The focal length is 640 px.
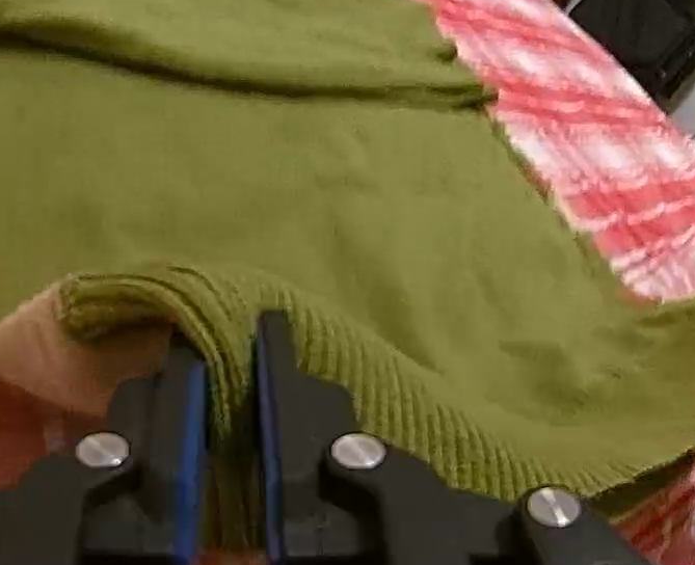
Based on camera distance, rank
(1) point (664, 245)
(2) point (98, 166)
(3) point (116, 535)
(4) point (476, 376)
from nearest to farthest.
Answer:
(3) point (116, 535), (2) point (98, 166), (4) point (476, 376), (1) point (664, 245)

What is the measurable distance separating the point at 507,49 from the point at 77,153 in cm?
56.3

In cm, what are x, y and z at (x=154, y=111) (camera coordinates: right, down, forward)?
(-9.4, -8.3, 29.1)

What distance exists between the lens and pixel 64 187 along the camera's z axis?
0.768 ft

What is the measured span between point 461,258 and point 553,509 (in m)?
0.28

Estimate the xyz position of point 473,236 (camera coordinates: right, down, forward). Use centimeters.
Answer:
(7.3, -2.5, 36.3)

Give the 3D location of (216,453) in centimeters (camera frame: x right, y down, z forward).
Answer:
(-2.1, 2.9, 10.3)

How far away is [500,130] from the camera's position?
0.48 m

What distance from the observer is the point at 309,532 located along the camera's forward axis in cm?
7.1

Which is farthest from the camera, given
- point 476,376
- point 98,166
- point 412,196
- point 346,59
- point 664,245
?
point 664,245

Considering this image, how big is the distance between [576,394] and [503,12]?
0.64 meters

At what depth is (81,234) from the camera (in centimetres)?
22.7

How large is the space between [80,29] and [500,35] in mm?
555

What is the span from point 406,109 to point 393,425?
335 millimetres

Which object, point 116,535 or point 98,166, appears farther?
point 98,166

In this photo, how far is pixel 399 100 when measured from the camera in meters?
0.42

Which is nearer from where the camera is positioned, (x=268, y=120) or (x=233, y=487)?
(x=233, y=487)

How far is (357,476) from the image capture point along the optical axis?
0.08 metres

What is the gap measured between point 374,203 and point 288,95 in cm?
8.9

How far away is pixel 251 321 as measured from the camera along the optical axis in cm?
11.4

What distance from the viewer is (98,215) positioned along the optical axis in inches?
9.32

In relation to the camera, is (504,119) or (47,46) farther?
(504,119)

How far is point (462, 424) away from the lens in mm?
135
